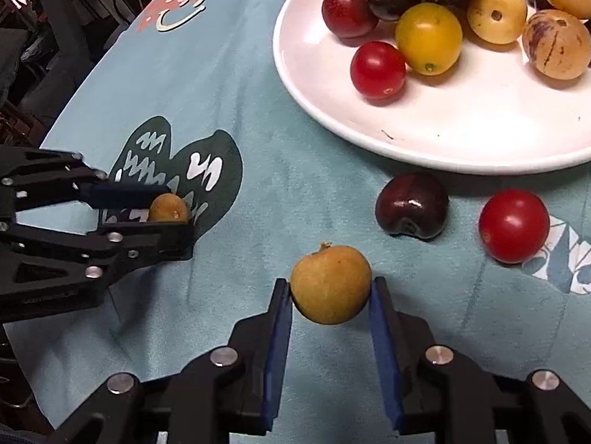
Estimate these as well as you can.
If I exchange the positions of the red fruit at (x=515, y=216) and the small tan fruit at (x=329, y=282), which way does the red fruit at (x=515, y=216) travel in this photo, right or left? Left.
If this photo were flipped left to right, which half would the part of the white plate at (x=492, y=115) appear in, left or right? Left.
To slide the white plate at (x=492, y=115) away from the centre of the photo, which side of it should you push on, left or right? Left.
